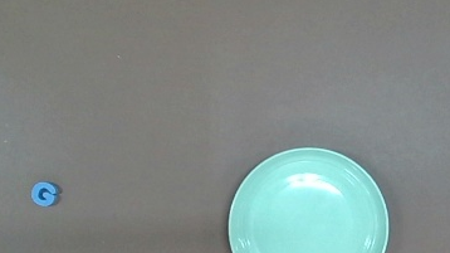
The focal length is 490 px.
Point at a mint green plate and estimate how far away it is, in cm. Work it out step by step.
Position in the image: (307, 224)
Opposite edges: (229, 227), (387, 227)
Span in the image = 387 − 229 = 158 px
Real span ≈ 19.6 cm
Depth = focal length × real span ÷ span in the image = 490 × 19.6 ÷ 158 = 60.8 cm
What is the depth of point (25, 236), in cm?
63.3
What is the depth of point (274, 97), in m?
0.618
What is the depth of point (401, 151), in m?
0.617
